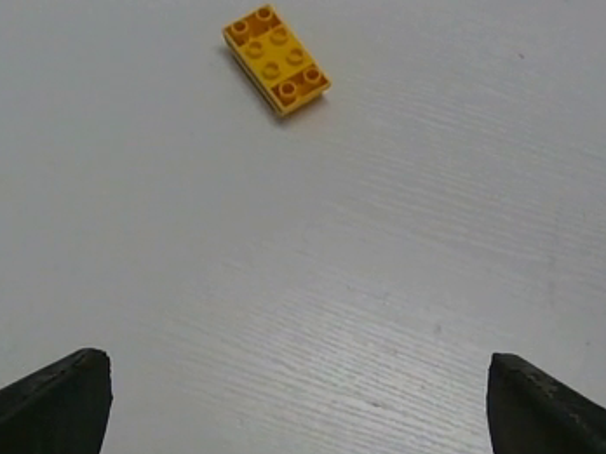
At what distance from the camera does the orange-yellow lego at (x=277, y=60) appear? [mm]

Around 390 mm.

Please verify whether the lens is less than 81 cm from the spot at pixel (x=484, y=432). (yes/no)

Yes.

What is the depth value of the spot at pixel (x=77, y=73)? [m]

Roughly 0.408 m.

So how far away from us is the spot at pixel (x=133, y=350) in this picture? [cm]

Its depth is about 34.7 cm.

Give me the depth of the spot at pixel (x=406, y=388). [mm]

Depth: 340 mm.

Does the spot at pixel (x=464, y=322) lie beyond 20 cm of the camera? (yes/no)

Yes.

